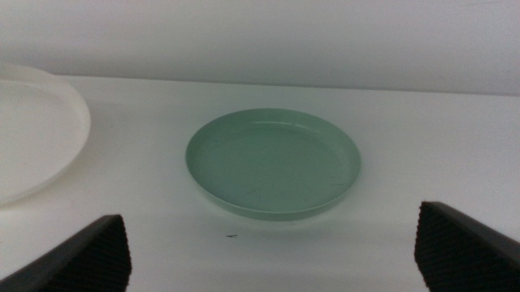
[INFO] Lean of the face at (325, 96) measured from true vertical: 90 deg
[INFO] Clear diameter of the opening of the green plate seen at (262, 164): 0.18 m
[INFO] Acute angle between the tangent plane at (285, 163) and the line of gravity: 89 deg
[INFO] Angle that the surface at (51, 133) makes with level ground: 2 deg
